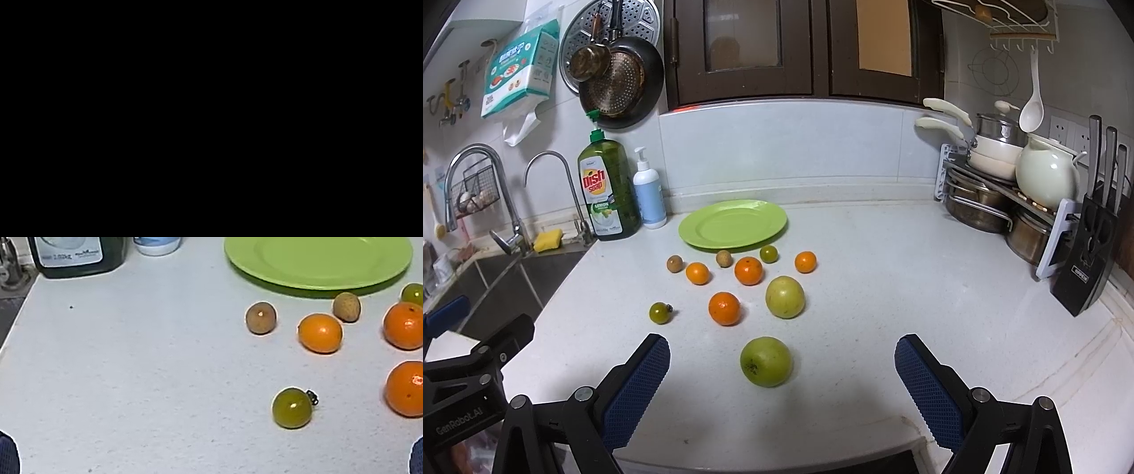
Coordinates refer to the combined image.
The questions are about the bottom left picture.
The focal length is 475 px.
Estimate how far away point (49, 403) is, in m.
0.364
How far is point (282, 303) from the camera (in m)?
0.472
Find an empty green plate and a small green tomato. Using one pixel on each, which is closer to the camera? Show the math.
Empty green plate: at (319, 246), depth: about 56.2 cm
Small green tomato: at (293, 407), depth: about 31.8 cm
Comparison: 31.8 < 56.2
Answer: small green tomato
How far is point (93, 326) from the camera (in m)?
0.458
